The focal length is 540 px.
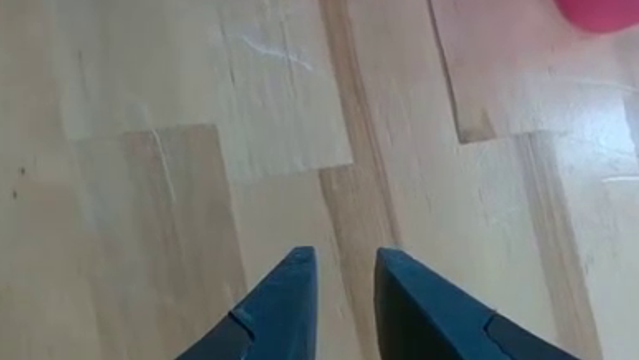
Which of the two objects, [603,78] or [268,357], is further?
[603,78]

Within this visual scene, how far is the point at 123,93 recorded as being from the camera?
0.159 meters

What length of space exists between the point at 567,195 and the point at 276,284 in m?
0.166

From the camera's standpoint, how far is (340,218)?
0.179 meters

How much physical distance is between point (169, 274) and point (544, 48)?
0.171m

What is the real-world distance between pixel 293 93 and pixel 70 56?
0.225 ft

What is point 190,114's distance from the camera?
6.51 inches

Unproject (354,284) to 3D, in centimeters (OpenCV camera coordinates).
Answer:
(1.1, 3.4, 17.7)

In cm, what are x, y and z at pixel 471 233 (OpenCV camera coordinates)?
(5.5, 1.9, 19.6)

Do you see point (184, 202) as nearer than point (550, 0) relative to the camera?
Yes

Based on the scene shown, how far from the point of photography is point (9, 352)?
0.139 m

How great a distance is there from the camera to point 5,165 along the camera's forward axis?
14.5 centimetres

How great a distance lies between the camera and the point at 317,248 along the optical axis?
174 mm

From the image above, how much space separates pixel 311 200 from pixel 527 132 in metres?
0.095

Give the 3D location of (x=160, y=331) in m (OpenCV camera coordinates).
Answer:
(-0.046, 0.043, 0.153)

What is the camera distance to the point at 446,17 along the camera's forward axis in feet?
0.676

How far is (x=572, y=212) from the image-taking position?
0.705 feet

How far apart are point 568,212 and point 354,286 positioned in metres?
0.097

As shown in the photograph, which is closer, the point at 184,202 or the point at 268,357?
the point at 268,357

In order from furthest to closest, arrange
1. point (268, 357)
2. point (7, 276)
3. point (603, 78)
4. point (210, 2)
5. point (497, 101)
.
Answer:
1. point (603, 78)
2. point (497, 101)
3. point (210, 2)
4. point (7, 276)
5. point (268, 357)

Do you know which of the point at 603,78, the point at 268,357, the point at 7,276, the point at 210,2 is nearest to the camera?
the point at 268,357

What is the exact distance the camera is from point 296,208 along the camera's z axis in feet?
0.569

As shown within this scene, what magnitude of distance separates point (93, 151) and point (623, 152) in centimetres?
20.8
